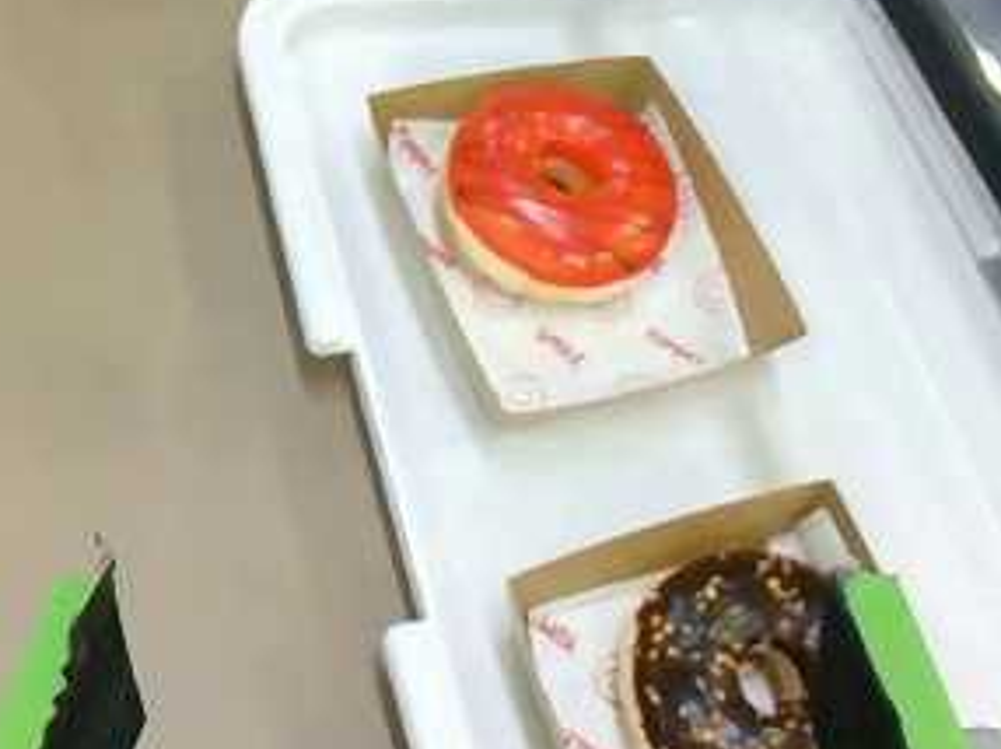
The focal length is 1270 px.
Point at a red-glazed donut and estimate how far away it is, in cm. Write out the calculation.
Pixel: (558, 180)
Opposite edges: (449, 168), (673, 224)
Size in the image = √((673 − 449)² + (224 − 168)²) = 231 px
Actual size ≈ 8.7 cm
Distance = focal length × actual size ÷ size in the image = 1270 × 8.7 ÷ 231 = 47.8 cm
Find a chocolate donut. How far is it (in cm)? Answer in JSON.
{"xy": [736, 610], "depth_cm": 39.1}
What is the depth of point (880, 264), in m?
0.522
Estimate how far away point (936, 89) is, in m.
0.309
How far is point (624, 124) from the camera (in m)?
0.494
